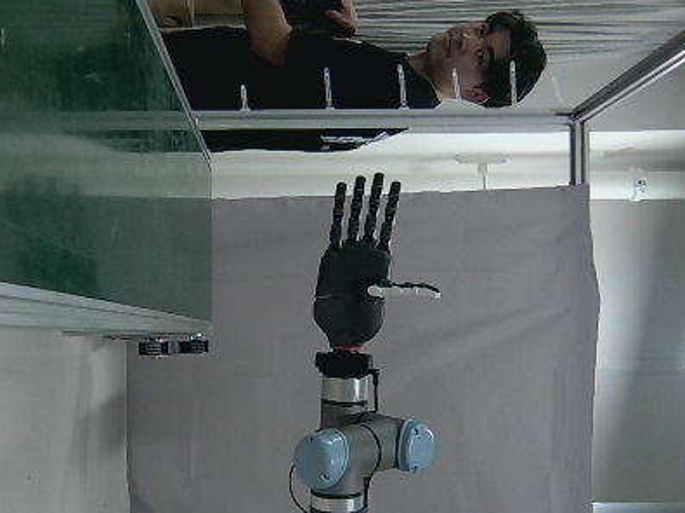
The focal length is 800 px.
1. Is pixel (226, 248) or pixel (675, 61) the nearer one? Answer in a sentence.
Out of pixel (226, 248) and pixel (675, 61), closest to the camera is pixel (675, 61).
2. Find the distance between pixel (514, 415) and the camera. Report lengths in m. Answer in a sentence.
Seen from the camera, pixel (514, 415) lies at a depth of 1.62 meters.
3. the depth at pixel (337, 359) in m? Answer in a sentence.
The camera is separated from pixel (337, 359) by 1.24 meters.
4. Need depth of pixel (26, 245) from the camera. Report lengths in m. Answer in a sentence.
Along the camera's viewing axis, pixel (26, 245) is 0.37 meters out.
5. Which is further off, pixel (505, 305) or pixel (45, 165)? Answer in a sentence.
Checking pixel (505, 305) against pixel (45, 165), the farther from the camera turns out to be pixel (505, 305).
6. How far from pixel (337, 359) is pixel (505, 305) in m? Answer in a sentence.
The direct distance between pixel (505, 305) and pixel (337, 359) works out to 0.54 meters.
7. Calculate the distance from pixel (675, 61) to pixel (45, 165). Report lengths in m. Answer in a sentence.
A straight line from pixel (675, 61) to pixel (45, 165) would be 1.10 meters long.
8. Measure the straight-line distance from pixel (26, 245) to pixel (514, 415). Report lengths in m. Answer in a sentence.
Going straight from pixel (26, 245) to pixel (514, 415) covers 1.39 meters.
